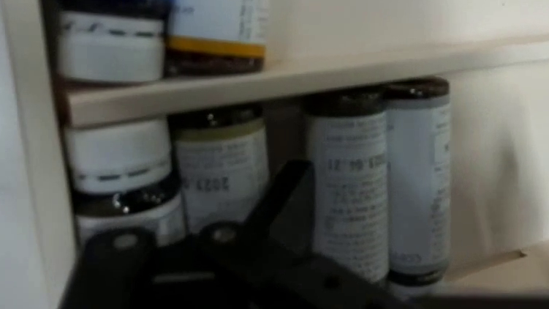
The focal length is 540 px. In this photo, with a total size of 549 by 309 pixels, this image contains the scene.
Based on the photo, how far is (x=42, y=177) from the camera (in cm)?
12.9

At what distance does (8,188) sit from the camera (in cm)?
13.6

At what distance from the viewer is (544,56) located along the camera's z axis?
7.03 inches

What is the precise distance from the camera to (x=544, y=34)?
0.192 meters

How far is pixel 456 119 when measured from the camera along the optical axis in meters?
0.186

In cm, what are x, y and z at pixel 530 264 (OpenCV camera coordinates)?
(10.2, 4.4, 20.7)

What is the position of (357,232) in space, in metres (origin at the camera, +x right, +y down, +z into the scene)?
(0.024, 0.022, 0.154)

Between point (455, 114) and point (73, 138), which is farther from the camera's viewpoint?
point (455, 114)

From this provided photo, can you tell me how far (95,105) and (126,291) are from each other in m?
0.045

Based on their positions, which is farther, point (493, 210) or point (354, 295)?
point (493, 210)

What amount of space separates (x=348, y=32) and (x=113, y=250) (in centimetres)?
9.4

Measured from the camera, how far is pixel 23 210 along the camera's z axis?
5.41 inches

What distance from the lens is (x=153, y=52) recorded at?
0.425 ft

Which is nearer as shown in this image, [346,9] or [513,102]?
[346,9]

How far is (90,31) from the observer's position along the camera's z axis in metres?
0.123

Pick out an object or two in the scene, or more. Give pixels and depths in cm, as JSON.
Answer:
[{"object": "thin divider", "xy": [498, 56], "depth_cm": 16.9}]

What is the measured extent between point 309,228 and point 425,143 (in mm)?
43

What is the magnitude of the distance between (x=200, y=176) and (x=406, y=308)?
7.0 centimetres
